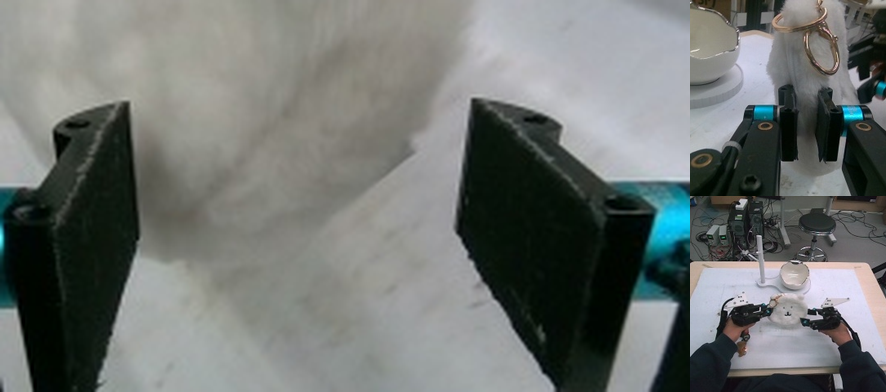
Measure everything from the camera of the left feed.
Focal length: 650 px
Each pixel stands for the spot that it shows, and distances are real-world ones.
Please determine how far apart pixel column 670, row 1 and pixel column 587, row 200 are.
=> 16.4 cm
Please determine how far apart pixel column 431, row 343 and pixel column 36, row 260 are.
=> 10.9 cm
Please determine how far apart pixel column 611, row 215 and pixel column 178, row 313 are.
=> 12.0 cm
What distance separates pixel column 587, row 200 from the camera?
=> 8.3 cm
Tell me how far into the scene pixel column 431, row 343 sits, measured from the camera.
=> 15.9 cm
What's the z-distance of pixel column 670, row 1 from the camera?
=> 21.7 cm
